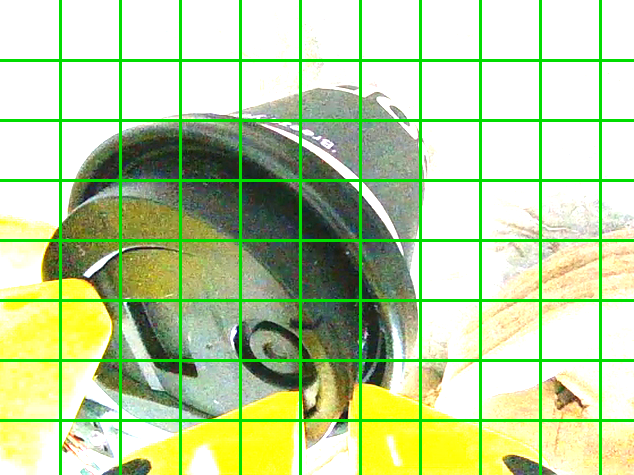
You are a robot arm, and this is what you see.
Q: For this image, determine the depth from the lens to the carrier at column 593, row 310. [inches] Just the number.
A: 4.3
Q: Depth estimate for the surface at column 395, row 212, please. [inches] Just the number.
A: 4.2
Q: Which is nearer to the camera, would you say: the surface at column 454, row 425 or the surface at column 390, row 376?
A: surface at column 454, row 425
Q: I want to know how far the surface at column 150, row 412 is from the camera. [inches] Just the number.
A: 4.5
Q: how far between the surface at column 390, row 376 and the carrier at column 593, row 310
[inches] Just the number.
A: 2.2
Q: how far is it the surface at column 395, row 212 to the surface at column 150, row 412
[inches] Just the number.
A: 3.2
